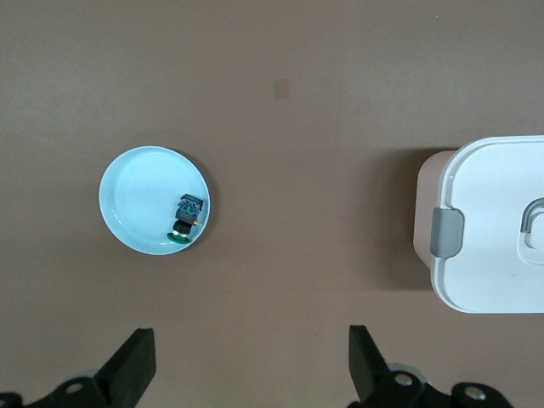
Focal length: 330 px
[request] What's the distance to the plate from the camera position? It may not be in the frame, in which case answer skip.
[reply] 22.0in
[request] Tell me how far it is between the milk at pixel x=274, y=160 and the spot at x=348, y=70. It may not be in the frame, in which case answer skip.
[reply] skip
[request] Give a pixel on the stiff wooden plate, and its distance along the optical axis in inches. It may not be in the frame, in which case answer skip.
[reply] skip
